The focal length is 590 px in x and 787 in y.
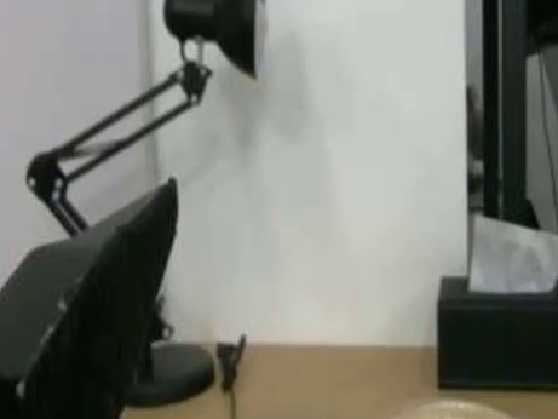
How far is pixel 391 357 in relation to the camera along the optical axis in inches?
35.49

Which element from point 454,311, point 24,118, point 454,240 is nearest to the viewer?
point 454,311

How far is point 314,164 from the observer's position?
97.2 centimetres

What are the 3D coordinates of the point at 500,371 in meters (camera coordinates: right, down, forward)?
(0.292, 0.160, 0.750)

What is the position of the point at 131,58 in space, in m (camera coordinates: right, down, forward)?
(-0.241, -0.188, 1.025)

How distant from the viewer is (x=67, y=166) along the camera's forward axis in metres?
0.987

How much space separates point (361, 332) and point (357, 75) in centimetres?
31.3

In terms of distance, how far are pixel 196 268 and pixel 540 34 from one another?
2.186 feet

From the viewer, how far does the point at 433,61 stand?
0.905 meters

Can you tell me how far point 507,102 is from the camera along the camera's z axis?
0.983 m

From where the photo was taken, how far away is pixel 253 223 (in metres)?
1.010

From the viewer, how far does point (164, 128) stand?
1.045 m

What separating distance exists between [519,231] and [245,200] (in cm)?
45.4

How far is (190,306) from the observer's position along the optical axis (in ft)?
3.460

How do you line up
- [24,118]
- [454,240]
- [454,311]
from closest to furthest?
[454,311], [454,240], [24,118]

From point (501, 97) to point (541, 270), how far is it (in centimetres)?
30.8

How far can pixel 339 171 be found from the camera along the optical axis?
96.1 cm

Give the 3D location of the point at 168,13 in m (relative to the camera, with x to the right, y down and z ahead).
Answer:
(-0.148, -0.201, 0.840)

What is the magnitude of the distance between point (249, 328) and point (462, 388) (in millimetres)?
390

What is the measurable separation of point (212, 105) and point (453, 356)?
50.6 centimetres

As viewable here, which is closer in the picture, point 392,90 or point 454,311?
point 454,311
